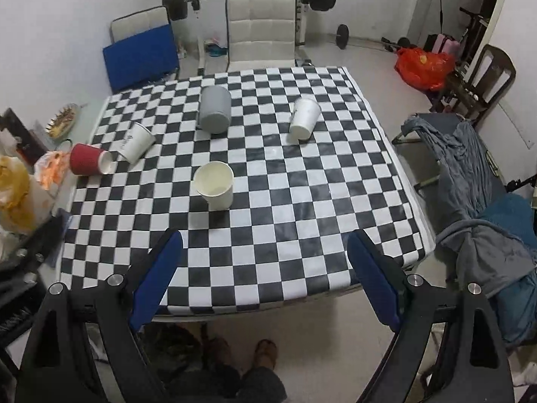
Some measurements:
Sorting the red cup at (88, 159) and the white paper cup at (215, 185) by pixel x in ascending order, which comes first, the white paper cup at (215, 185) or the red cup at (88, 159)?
the red cup
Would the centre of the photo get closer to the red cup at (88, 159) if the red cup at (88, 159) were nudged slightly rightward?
yes
